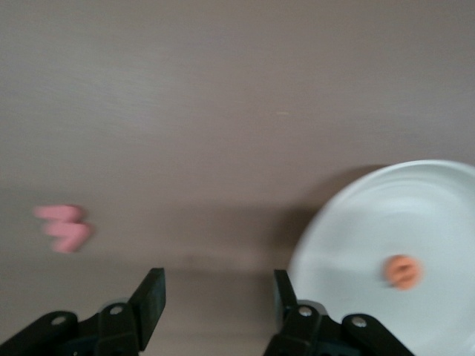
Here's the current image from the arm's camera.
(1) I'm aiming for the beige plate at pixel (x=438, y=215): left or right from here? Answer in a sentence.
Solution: With the gripper as reference, the beige plate at pixel (x=438, y=215) sits to the right.
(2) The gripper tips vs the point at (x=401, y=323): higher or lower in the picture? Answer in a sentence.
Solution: In the picture, the gripper tips appear higher than the point at (x=401, y=323).
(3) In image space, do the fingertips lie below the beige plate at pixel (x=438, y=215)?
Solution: Yes.
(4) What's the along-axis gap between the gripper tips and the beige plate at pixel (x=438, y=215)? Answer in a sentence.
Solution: The forward distance from the fingertips along the gripper's axis to the beige plate at pixel (x=438, y=215) is 0.064 m.
